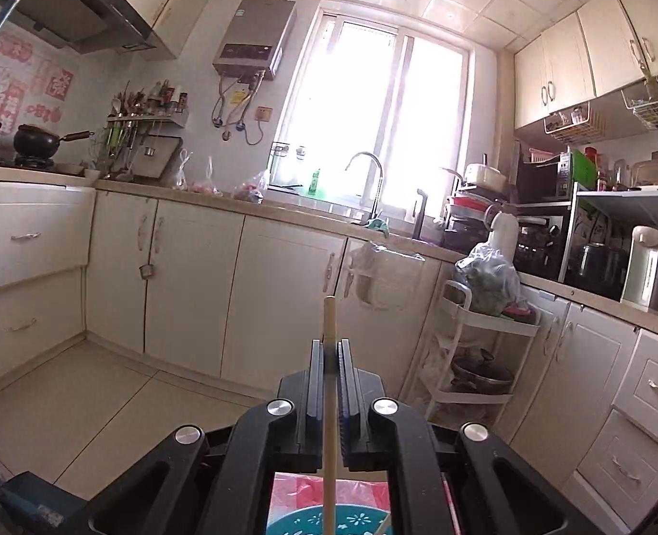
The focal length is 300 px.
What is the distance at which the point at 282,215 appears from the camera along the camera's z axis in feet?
3.352

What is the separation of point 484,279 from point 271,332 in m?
0.771

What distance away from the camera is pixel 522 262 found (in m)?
1.210

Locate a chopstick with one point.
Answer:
(329, 403)

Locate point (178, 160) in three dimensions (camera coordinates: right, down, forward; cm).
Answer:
(-83.3, -59.7, 141.8)

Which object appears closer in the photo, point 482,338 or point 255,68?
point 482,338

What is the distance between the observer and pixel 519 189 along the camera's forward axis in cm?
125.5

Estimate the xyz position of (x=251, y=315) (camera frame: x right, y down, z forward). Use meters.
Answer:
(-0.289, 0.179, 1.063)

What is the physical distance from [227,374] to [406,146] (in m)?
1.547

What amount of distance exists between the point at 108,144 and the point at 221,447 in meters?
1.881

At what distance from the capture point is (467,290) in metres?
0.847

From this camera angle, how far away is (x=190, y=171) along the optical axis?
1243 millimetres

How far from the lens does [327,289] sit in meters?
1.056

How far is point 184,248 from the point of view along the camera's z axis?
1.013m

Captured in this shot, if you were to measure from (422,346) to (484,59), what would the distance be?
1.935 m

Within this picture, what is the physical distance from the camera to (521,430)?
78.8cm

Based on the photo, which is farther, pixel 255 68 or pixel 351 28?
pixel 351 28

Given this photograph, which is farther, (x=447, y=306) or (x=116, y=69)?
(x=116, y=69)
